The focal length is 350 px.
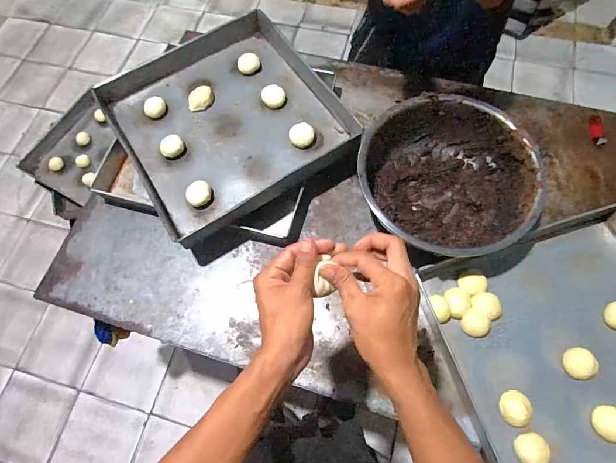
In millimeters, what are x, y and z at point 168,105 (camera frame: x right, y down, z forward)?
(-326, -294, 826)

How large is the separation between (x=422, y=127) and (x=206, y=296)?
592 mm

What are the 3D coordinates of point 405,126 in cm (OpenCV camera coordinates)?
(20.9, -22.4, 76.3)

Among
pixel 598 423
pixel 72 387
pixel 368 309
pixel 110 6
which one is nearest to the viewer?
pixel 368 309

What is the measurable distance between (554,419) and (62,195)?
5.381 feet

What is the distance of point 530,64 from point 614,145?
1322 millimetres

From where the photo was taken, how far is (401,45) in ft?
3.156

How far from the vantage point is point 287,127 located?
31.88 inches

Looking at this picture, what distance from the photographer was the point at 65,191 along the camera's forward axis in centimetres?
136.1

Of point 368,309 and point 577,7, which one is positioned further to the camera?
point 577,7

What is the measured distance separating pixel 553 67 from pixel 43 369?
9.014ft

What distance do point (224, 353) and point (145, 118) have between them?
562mm

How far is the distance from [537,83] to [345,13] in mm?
1083

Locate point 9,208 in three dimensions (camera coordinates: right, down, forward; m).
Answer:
(-1.385, -0.108, 1.621)

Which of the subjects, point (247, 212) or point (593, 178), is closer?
point (247, 212)

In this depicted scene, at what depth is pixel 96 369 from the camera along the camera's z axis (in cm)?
138.3

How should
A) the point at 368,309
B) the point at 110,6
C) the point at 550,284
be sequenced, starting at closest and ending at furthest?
the point at 368,309
the point at 550,284
the point at 110,6

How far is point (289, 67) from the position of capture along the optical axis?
0.867 m

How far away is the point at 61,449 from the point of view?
4.213 feet

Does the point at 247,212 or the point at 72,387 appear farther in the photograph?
the point at 72,387

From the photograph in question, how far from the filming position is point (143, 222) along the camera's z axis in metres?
0.784

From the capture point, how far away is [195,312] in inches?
28.52

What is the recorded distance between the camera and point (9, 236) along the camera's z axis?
162.1 centimetres
